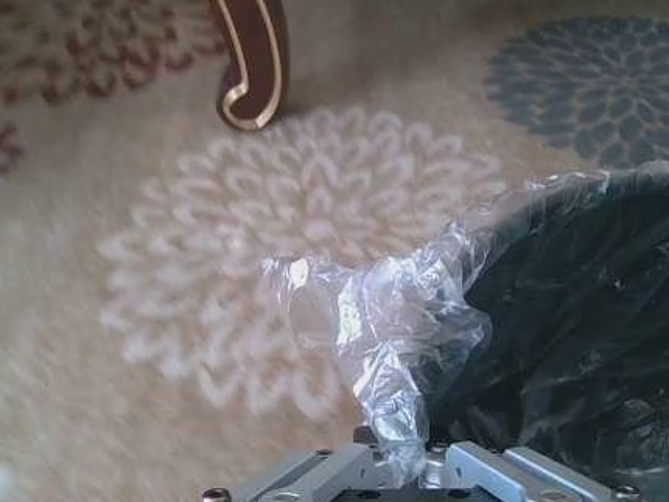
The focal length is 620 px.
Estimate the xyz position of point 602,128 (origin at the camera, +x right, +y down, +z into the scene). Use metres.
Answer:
(0.329, -0.150, 0.746)

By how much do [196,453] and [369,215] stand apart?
308 mm

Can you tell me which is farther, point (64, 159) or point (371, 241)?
point (64, 159)

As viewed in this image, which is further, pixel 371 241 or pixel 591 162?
pixel 591 162

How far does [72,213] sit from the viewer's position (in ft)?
2.318

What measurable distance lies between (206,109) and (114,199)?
0.623ft

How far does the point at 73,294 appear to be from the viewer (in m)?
0.621

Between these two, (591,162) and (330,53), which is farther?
(330,53)

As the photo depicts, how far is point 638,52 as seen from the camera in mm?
861

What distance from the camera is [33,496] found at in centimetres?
47.5

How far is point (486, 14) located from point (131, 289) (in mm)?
688

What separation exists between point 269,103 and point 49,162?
0.279 meters

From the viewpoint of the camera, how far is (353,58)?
0.898 m

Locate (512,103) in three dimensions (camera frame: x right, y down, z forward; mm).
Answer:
(231, -190, 795)

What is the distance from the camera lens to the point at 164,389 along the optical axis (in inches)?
21.05

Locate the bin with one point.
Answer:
(647, 334)

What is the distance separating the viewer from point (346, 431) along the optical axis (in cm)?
49.7

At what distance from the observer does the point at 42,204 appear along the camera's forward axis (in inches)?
28.38
